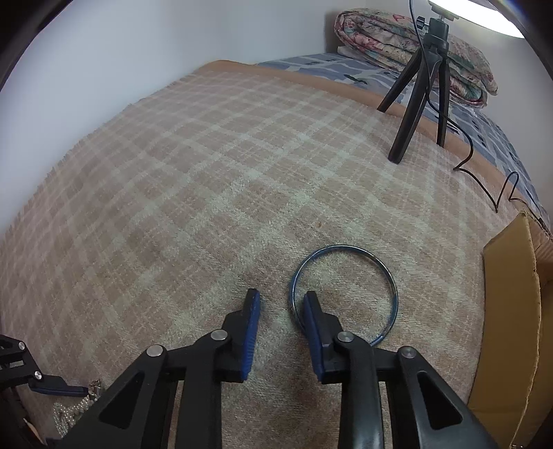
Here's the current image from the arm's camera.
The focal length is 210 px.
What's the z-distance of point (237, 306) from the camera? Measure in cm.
~11.6 centimetres
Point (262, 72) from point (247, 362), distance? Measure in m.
~0.483 metres
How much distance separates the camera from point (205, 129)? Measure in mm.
~214 millimetres
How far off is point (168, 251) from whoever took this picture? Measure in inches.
~5.3 inches
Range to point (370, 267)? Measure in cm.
~13.0 centimetres
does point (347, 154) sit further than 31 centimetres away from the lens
No
